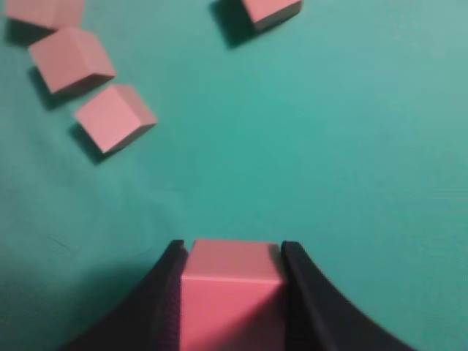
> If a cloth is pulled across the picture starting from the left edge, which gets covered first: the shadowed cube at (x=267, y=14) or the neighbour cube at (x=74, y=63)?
The neighbour cube.
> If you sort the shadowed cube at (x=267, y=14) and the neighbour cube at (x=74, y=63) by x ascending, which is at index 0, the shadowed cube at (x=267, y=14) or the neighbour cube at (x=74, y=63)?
The neighbour cube.
